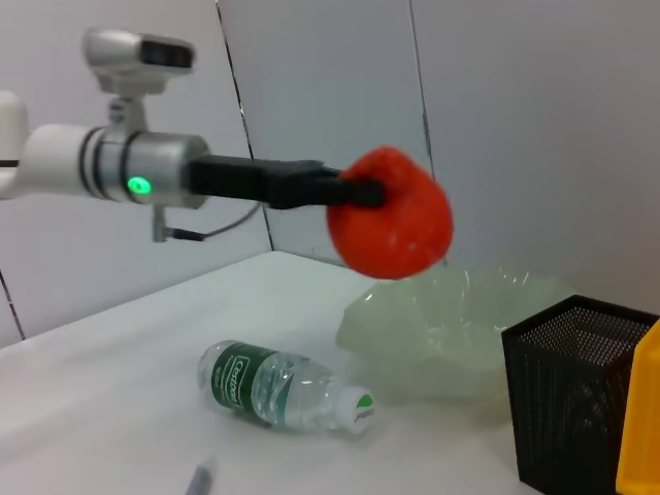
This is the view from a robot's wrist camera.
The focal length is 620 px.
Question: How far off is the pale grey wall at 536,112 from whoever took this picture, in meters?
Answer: Close to 0.586 m.

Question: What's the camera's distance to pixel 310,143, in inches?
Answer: The camera is 35.3 in from pixel 310,143.

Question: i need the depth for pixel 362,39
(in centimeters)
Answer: Depth: 74.5 cm.

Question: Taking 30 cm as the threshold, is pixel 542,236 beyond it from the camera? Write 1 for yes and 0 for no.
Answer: 1

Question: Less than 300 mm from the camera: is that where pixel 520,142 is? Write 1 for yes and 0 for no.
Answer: 0

